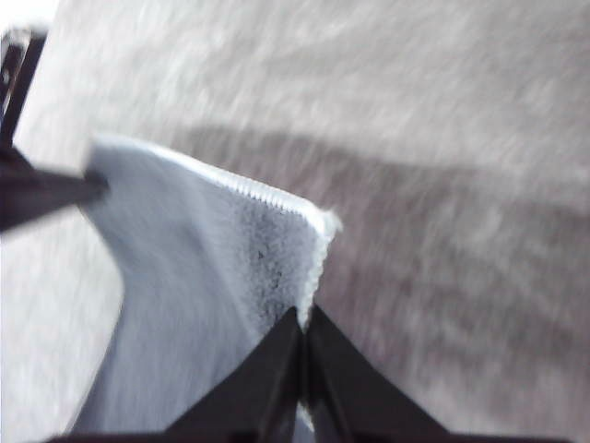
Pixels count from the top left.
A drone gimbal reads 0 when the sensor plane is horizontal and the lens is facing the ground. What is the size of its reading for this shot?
Around 46 deg.
